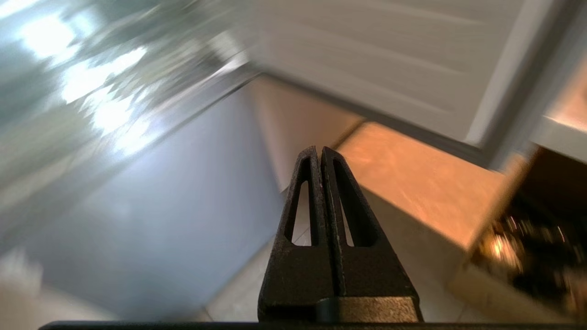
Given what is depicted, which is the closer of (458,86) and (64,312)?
(458,86)

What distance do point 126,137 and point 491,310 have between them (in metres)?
1.174

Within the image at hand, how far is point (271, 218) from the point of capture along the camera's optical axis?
1.143 m

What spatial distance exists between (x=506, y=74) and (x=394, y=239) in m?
0.952

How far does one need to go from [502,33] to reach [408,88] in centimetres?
11.1

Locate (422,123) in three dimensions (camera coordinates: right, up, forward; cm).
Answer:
(16.2, 5.5, 37.4)

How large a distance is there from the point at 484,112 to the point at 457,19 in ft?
0.335

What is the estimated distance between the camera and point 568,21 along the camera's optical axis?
0.231 meters

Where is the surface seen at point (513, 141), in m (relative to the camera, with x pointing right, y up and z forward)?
(0.232, 0.026, 0.309)

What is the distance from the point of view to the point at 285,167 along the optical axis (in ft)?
3.362

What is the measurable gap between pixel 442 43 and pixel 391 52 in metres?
0.060

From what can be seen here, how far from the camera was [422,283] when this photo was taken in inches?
40.63

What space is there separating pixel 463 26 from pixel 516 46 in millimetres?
49

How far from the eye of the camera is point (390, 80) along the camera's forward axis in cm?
37.0

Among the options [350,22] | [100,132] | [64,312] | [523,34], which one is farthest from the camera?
[64,312]

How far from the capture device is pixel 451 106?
0.332 meters

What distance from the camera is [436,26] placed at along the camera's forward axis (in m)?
0.293

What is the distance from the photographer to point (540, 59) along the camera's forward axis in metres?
0.255

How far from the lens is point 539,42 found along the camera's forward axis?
24.8 centimetres

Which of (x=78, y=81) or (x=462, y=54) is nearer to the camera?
(x=462, y=54)

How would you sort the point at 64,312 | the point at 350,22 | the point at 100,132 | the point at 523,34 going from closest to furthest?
the point at 523,34 < the point at 350,22 < the point at 100,132 < the point at 64,312

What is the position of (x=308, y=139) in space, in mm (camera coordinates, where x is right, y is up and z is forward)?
(53, 100, 1084)
